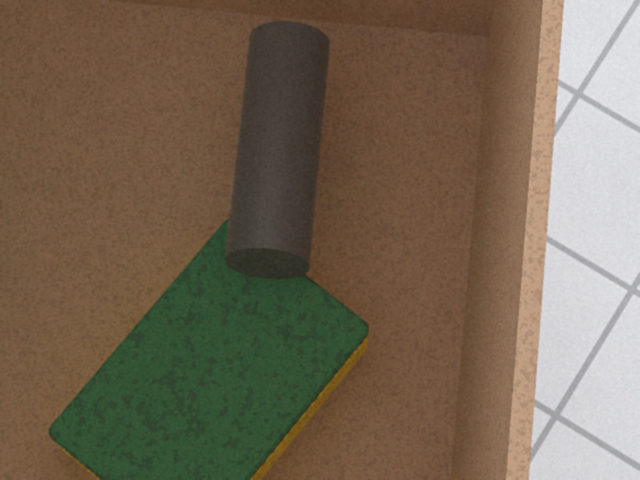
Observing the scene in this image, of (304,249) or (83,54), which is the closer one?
(304,249)

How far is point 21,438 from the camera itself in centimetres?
60.0

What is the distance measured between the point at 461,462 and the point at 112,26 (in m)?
0.211

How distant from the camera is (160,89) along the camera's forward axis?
2.076 feet

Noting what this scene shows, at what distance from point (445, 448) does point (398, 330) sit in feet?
0.143

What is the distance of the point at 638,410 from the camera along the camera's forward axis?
0.604 meters

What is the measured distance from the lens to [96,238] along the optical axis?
24.34 inches

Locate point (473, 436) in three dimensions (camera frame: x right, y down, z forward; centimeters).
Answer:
(4.3, 5.5, 49.9)

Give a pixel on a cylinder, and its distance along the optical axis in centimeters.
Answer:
[278, 151], 56.9 centimeters

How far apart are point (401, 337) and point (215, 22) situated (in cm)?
13.3

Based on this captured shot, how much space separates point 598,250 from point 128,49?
182 millimetres

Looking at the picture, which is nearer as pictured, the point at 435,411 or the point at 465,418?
the point at 465,418

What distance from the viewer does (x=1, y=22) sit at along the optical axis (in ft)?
2.099

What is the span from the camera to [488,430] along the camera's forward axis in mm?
444

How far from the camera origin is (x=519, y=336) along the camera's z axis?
1.268 feet

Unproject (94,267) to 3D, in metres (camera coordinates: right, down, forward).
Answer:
(-0.078, 0.010, 0.615)

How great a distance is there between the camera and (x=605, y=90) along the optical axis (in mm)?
635

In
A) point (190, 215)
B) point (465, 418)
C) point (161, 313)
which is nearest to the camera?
point (465, 418)
